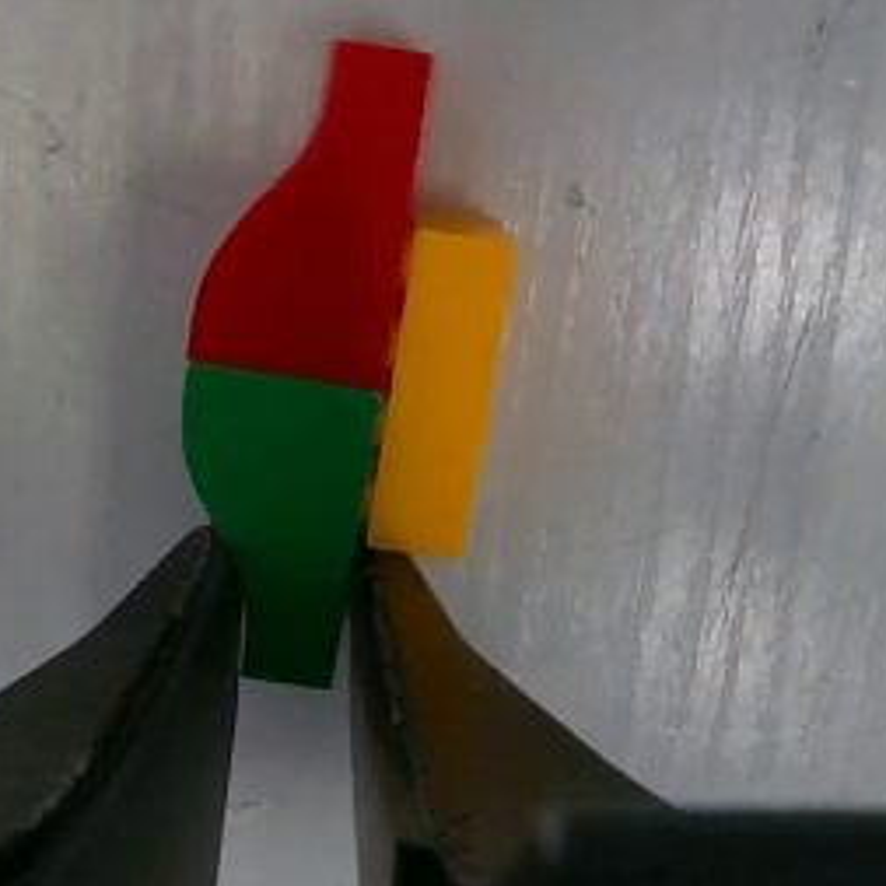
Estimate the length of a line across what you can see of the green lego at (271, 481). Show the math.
True size ≈ 3.0 cm
Opposite edges: (245, 667), (286, 379)
Size in the image = √((286 − 245)² + (667 − 379)²) = 291 px
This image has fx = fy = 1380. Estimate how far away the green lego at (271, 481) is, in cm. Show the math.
Distance from the camera = focal length × true size / size in the image = 1380 × 3.0 / 291 = 14.2 cm
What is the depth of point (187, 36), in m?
0.138
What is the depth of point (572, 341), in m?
0.146
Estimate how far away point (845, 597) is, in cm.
15.2
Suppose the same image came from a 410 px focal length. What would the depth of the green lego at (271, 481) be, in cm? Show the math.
Distance from the camera = focal length × true size / size in the image = 410 × 3.0 / 291 = 4.2 cm
